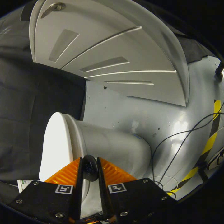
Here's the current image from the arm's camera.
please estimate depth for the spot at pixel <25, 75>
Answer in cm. It's 67.3 centimetres away.
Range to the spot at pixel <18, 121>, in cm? That's 64.3 centimetres.
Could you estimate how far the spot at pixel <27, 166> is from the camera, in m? The spot at pixel <27, 166> sits about 0.635 metres away.
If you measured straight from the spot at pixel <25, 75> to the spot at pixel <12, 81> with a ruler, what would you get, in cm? 16.4 centimetres or so.
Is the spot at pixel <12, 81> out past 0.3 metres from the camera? Yep
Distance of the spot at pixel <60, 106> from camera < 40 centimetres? Nope
